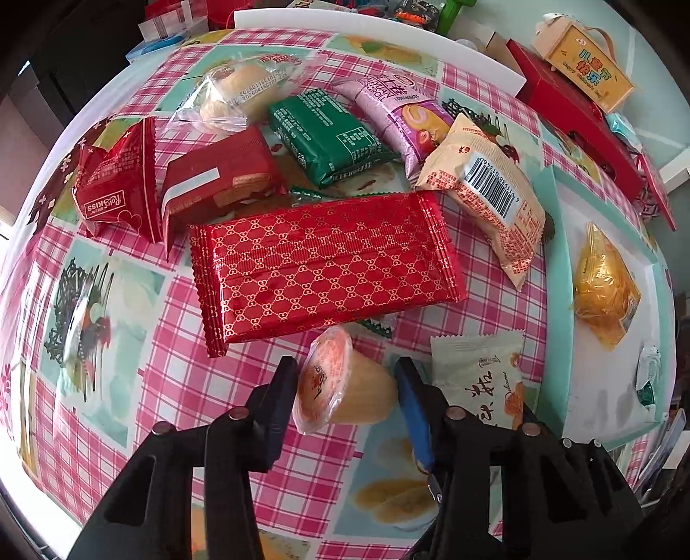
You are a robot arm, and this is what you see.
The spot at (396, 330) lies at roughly 0.136 meters from the camera.
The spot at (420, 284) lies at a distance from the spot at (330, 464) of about 0.101 meters.
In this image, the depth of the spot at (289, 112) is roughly 0.134 meters.
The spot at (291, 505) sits 0.109 meters from the camera.
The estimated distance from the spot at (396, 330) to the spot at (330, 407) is 0.056 meters.
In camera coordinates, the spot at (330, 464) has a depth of 0.117 meters.
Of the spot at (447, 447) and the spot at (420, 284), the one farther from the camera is the spot at (420, 284).
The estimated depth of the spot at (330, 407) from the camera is 0.100 meters.
